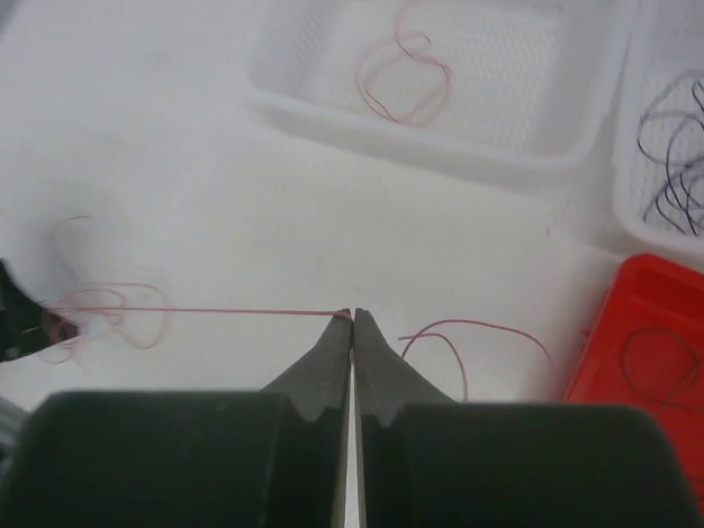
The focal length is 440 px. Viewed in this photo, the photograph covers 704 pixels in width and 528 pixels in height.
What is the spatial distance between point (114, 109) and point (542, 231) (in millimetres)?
553

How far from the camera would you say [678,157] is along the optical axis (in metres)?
0.447

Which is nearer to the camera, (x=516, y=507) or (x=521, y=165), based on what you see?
(x=516, y=507)

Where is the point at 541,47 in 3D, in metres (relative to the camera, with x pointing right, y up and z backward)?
(0.218, 0.248, -0.500)

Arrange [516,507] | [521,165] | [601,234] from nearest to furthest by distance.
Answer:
[516,507], [521,165], [601,234]

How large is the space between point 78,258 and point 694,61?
2.419 feet

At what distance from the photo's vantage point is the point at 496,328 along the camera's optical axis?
1.470 feet

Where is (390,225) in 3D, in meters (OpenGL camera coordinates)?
(0.045, 0.044, -0.488)

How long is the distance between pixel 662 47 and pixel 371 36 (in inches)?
12.51

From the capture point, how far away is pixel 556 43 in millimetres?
486

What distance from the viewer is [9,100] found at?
609 mm

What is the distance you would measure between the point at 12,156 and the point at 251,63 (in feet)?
1.230

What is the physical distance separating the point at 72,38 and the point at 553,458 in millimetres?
781

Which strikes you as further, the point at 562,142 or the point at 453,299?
the point at 453,299

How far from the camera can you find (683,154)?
17.60 inches

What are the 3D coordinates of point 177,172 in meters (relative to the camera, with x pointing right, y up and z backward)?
(-0.214, 0.114, -0.546)

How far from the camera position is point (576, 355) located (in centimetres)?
43.0

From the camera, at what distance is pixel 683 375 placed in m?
0.408

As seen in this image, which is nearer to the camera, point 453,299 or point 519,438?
point 519,438

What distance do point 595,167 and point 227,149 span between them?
41.2 cm

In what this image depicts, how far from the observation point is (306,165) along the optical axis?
519 millimetres

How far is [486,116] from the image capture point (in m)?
0.491

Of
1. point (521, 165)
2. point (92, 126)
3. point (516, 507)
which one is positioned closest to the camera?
point (516, 507)
